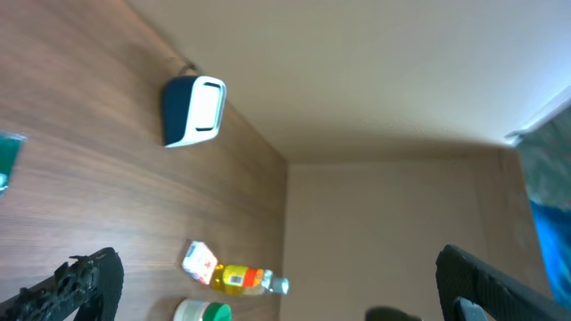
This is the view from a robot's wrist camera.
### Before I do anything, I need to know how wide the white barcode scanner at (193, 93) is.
around 0.102 m

